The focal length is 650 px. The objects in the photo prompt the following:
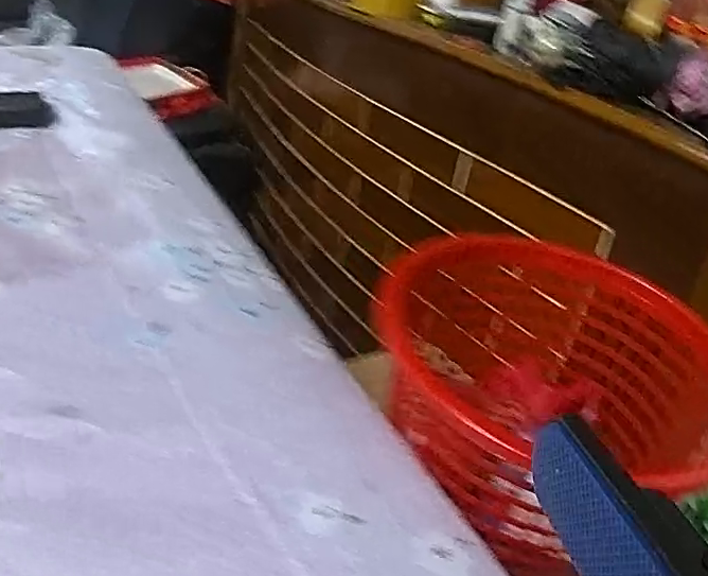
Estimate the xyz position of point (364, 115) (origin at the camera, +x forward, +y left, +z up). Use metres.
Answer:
(0.911, -0.017, 0.246)

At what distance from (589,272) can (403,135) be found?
0.490 metres

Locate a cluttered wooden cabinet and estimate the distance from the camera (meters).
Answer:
(490, 134), 0.727 meters

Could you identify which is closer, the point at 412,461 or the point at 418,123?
the point at 412,461

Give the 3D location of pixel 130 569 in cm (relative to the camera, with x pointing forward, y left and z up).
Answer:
(20.6, 7.5, -10.1)

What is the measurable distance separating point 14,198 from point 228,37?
1.147 m

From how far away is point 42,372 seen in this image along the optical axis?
10.91 inches

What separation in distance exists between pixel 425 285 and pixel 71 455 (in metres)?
0.210

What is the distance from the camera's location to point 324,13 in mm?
964

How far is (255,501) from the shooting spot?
244mm

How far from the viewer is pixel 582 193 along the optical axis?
0.649m

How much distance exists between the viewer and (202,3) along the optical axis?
133.3 cm

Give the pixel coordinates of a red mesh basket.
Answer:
(569, 378)

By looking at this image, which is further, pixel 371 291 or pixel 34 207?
pixel 371 291

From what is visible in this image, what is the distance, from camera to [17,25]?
4.441 ft

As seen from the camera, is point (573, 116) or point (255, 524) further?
point (573, 116)

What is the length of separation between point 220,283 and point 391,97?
56.4 centimetres

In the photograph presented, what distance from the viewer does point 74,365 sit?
28.6 cm

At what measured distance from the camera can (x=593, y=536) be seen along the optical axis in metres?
0.091
